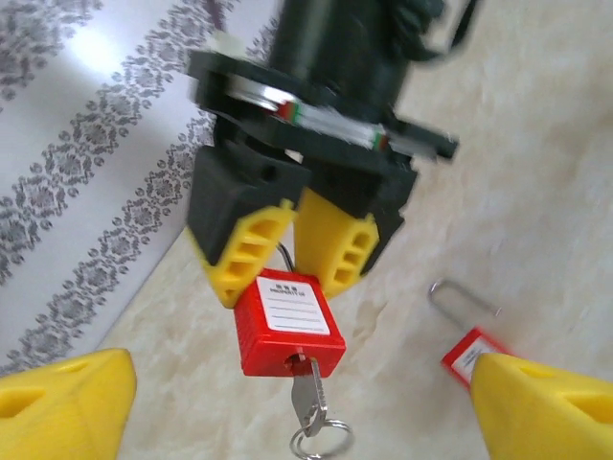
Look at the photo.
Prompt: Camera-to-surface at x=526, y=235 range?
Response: about 12.3 in

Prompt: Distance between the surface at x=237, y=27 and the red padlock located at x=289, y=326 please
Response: about 26.9 in

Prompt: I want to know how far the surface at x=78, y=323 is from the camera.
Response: about 23.3 in

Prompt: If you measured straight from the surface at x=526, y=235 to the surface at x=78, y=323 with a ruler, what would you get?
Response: about 24.6 in

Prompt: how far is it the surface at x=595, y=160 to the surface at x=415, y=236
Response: about 6.4 in

